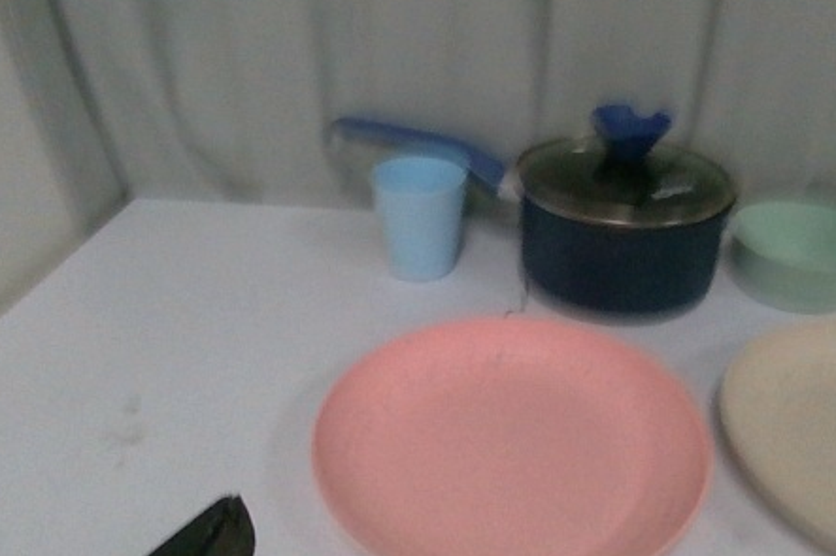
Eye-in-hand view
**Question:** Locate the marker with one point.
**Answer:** Not in this picture.

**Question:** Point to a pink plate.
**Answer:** (x=510, y=455)

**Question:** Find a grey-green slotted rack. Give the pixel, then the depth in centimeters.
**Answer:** No grey-green slotted rack in this image.

